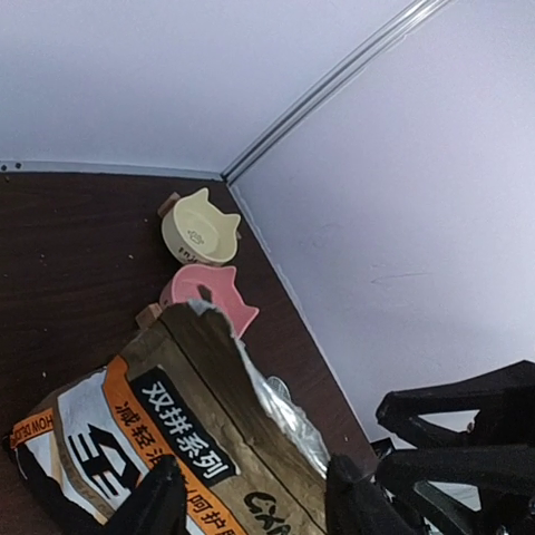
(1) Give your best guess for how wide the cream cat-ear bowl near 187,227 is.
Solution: 13.0 centimeters
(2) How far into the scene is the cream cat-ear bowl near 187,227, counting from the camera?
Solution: 60.7 centimeters
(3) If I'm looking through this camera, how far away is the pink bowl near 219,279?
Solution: 56.1 centimeters
